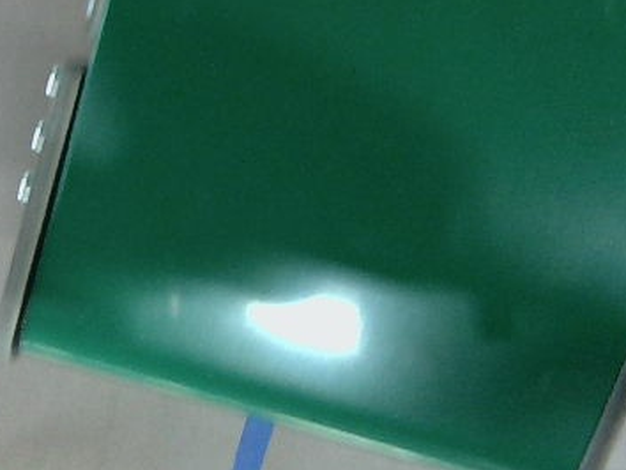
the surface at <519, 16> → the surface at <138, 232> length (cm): 10.5
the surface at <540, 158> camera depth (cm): 20.0
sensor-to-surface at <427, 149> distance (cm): 19.9
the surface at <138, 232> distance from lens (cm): 20.1
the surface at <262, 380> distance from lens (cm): 21.1
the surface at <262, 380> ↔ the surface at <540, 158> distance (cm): 8.9
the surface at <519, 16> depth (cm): 19.2
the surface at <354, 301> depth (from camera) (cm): 20.7
